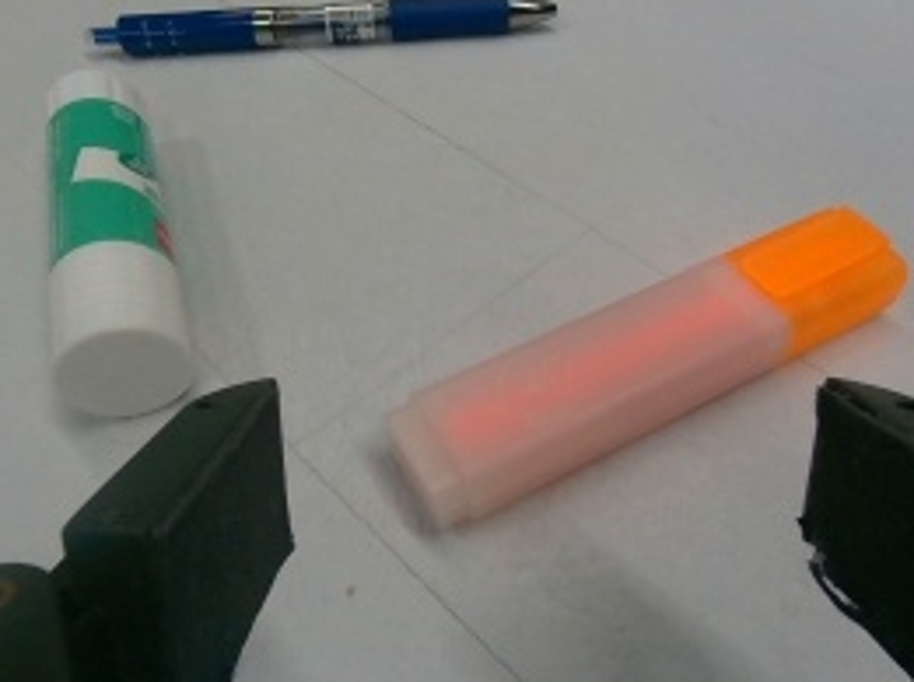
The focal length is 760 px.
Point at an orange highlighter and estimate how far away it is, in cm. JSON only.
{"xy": [649, 365], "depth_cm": 14.7}
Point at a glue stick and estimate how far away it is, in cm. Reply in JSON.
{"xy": [110, 243], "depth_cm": 15.3}
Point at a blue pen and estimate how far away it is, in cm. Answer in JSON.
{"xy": [323, 22], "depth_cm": 24.1}
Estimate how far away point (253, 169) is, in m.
0.21
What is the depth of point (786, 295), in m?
0.15
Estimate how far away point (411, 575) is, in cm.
13.7
